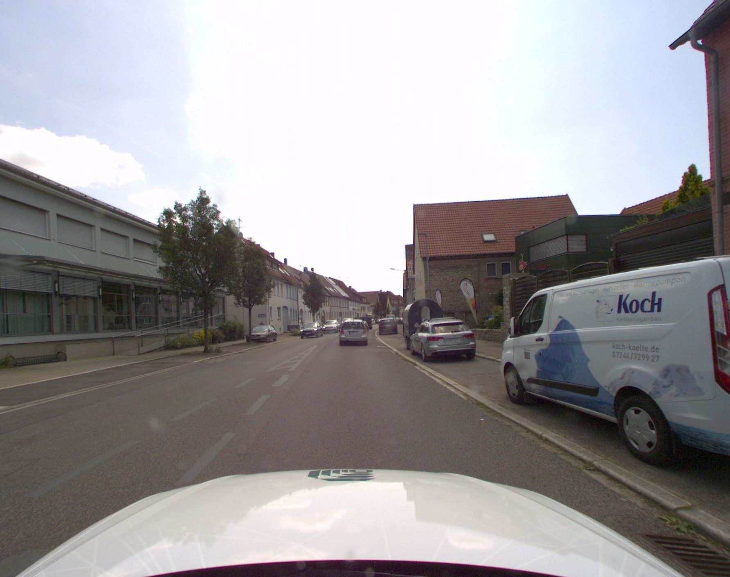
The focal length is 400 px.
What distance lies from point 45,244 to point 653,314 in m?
22.0

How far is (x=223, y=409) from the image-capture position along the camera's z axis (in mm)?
6704

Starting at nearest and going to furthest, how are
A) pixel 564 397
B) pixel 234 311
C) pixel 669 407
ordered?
1. pixel 669 407
2. pixel 564 397
3. pixel 234 311

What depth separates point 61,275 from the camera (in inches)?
710

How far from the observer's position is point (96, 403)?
8005mm

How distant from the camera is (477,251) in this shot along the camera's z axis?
3760 centimetres

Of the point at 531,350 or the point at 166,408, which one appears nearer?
the point at 531,350

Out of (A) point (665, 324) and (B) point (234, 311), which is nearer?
(A) point (665, 324)

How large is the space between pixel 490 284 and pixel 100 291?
3072 centimetres

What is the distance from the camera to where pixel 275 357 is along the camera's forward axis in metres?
17.2

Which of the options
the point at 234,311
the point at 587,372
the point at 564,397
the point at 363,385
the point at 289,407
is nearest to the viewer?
the point at 587,372

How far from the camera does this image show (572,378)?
17.4 feet

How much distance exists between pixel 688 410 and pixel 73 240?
23.7m

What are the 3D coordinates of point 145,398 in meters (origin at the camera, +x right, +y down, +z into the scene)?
(-4.99, 2.45, 8.48)

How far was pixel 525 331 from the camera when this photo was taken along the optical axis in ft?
22.2

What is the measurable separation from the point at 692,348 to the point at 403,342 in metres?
19.9

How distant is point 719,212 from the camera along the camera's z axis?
30.1 ft

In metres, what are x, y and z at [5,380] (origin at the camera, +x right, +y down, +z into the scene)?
(-11.41, 2.87, 11.54)

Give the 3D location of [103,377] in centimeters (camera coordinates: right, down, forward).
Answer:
(-873, 291, 1242)

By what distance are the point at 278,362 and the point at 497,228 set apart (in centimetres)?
3055

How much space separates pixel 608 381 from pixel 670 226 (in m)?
8.26

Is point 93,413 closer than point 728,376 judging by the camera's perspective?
No

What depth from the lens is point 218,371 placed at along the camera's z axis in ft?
42.1
